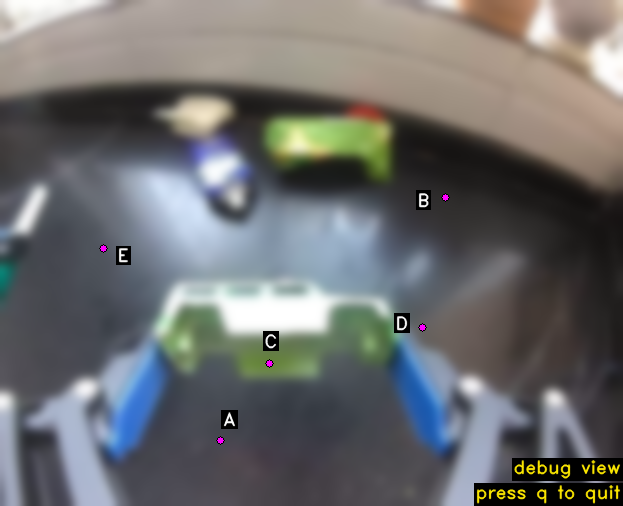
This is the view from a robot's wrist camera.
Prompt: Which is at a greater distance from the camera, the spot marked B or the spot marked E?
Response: the spot marked B

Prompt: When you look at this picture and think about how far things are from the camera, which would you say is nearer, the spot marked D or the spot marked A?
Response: the spot marked A

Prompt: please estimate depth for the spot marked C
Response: 0.105 m

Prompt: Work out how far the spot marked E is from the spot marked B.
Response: 0.360 m

